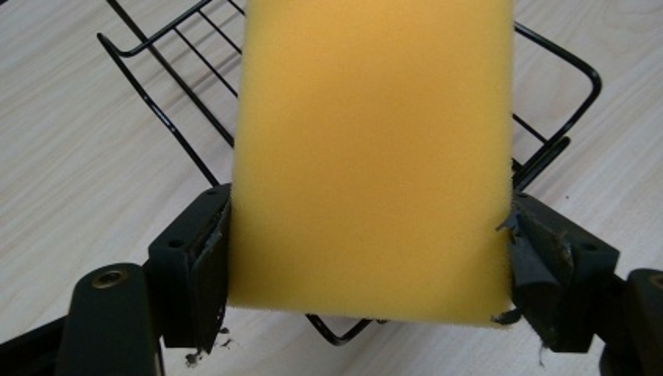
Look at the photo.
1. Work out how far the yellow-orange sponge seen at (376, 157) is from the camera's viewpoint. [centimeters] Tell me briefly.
The yellow-orange sponge seen at (376, 157) has a depth from the camera of 8.1cm.
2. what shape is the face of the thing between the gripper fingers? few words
Roughly rectangular
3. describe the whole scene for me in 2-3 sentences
A yellow-orange sponge-like block sits between two dark gripper fingers, whose pads look worn and torn. Behind it is a black wire rack or basket on a pale wood-grain surface. A few dark crumbs are scattered on the surface near the fingers.
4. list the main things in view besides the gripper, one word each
Sponge, rack, table
